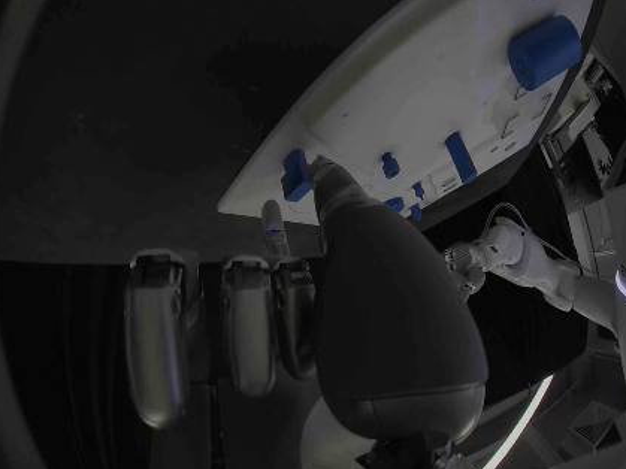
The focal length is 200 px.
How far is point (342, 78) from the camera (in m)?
0.095
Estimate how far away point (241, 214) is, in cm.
19.6
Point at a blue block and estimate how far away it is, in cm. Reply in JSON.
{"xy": [459, 153], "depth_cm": 15.1}
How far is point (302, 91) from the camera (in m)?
0.110
